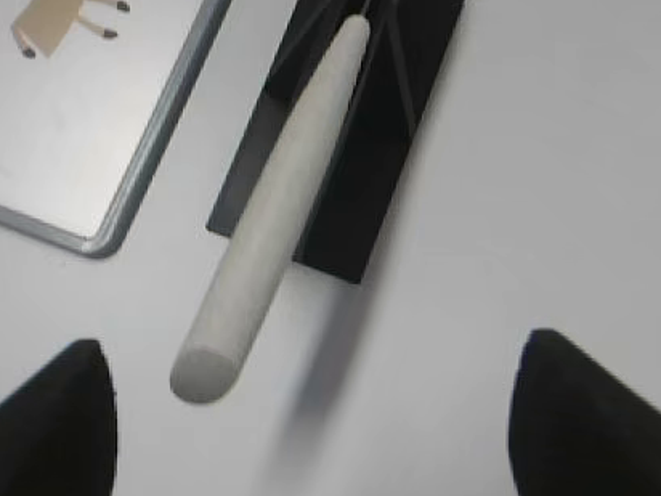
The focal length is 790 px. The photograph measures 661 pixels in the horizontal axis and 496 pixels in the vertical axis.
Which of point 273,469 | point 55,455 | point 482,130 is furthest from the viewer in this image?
point 482,130

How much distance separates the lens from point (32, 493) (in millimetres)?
89

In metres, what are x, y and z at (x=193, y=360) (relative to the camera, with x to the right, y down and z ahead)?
(-0.038, 0.031, 0.217)

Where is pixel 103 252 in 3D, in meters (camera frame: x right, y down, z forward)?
(-0.104, 0.002, 0.362)

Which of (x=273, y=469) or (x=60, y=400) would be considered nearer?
(x=60, y=400)

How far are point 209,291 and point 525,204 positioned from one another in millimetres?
204

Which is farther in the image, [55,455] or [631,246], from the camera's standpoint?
[631,246]

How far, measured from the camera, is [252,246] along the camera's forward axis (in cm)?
22.5

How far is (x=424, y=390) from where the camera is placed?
36.6cm

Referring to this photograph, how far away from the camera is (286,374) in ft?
1.19

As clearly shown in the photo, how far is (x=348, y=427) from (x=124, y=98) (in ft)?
0.61

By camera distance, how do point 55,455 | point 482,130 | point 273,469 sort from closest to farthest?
point 55,455 → point 273,469 → point 482,130

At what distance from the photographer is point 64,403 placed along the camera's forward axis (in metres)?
0.10

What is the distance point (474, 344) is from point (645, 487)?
0.29m

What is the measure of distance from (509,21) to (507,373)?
0.17 metres

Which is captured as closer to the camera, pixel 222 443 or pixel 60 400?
pixel 60 400

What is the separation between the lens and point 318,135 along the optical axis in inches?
9.35

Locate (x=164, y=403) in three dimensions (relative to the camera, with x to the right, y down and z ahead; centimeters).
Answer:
(-7.5, 7.1, 35.9)

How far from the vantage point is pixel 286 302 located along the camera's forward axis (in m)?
0.37

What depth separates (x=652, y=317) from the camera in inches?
14.80

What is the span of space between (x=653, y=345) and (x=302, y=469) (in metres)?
0.17

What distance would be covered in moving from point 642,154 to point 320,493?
22.3cm

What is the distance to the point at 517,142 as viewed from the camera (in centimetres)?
38.4
